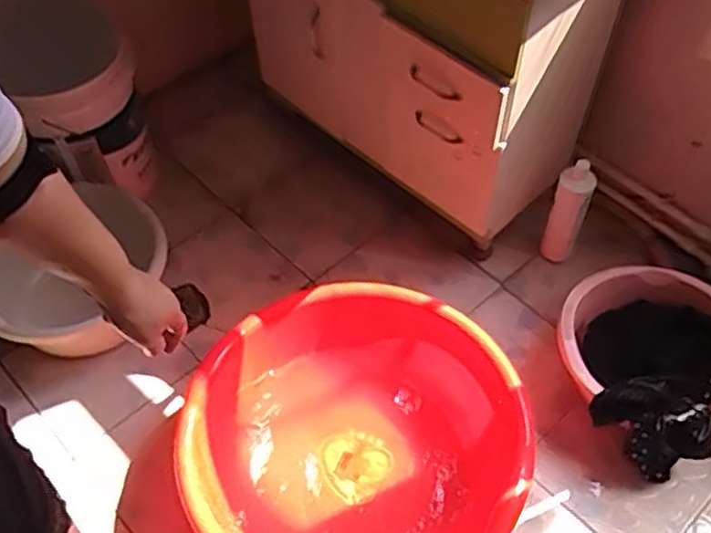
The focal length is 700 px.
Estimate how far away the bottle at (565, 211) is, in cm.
151.9
